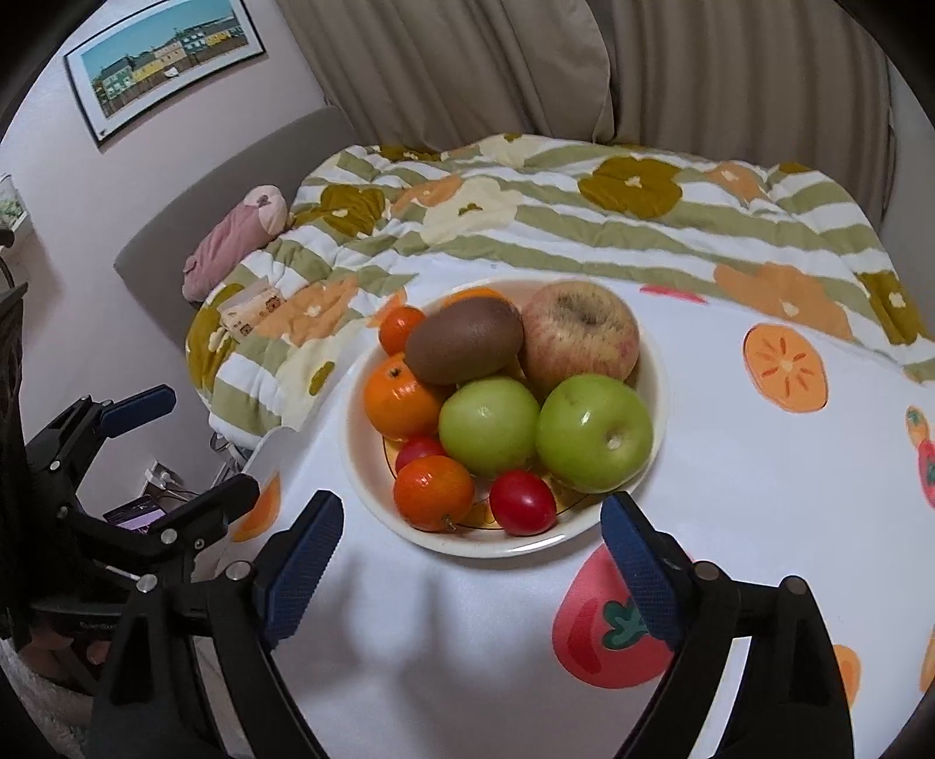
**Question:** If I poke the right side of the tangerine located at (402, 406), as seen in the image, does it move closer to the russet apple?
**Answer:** no

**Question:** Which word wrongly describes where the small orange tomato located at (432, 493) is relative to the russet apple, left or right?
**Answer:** right

